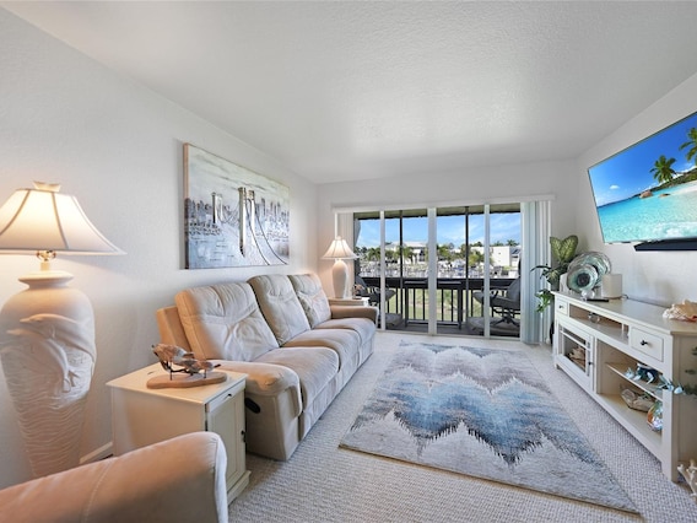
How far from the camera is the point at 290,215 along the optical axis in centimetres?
371

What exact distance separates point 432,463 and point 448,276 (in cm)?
300

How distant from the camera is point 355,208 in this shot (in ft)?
14.2

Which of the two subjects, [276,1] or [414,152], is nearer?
[276,1]

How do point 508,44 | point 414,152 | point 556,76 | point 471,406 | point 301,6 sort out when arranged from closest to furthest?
point 301,6
point 508,44
point 556,76
point 471,406
point 414,152

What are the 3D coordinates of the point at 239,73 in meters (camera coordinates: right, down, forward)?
(-0.68, -1.18, 1.77)

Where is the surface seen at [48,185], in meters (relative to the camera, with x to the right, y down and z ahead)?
(-1.27, -0.32, 1.21)

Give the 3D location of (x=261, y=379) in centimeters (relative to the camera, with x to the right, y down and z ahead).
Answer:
(-46, 63, 150)

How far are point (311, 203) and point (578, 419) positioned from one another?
150 inches

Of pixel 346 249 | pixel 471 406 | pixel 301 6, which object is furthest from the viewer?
pixel 346 249

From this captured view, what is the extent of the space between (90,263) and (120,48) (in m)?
1.19

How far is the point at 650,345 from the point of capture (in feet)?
5.11

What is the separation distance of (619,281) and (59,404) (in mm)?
3691

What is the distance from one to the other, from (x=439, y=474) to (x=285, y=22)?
246 centimetres

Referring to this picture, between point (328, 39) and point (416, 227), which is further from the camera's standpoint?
point (416, 227)

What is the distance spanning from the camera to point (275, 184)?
3.31 m

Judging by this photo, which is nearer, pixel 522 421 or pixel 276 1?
pixel 276 1

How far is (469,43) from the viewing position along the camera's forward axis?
152cm

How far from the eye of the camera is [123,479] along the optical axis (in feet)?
2.09

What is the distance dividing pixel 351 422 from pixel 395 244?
2910 mm

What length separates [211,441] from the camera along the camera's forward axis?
31.0 inches

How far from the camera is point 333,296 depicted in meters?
4.38

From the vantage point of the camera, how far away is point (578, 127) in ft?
8.35
